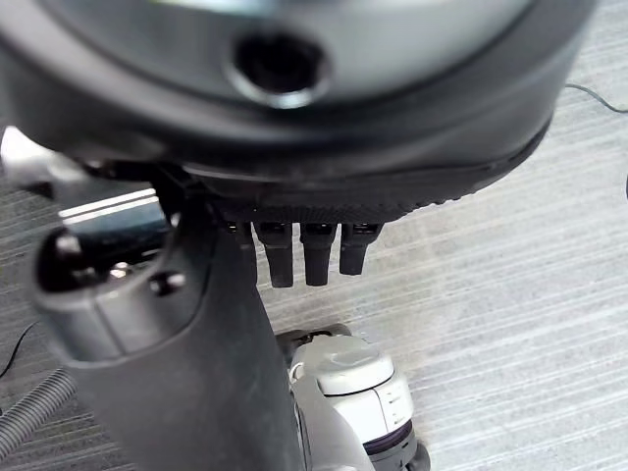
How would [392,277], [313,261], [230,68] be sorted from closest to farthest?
1. [230,68]
2. [313,261]
3. [392,277]

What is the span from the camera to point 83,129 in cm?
5.0

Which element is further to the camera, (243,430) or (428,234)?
(428,234)

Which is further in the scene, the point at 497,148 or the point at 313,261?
the point at 313,261

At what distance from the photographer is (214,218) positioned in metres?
0.069

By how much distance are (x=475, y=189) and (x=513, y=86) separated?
28 millimetres

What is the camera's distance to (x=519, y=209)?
673mm

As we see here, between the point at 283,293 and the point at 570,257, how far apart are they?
646 millimetres

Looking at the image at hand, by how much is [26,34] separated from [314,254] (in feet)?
0.475

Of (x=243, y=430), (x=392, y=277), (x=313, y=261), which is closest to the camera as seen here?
(x=243, y=430)

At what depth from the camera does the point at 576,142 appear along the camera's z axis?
68.7 cm

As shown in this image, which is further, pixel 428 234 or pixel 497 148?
pixel 428 234

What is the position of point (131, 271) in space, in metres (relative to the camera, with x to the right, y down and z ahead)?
(-0.035, 0.005, 0.058)

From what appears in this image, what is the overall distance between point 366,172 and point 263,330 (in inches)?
1.98

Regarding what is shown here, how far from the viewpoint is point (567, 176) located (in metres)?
0.678

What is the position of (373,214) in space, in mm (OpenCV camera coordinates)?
(18, -10, 90)

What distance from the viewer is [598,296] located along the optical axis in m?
0.643

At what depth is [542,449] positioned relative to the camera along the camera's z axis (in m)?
0.616

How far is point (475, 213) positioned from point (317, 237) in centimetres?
64.3

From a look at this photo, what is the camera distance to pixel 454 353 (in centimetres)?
64.1

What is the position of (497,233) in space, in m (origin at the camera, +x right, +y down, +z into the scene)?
(0.416, -0.029, 0.668)

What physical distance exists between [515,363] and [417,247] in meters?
0.321

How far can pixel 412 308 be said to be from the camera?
654mm
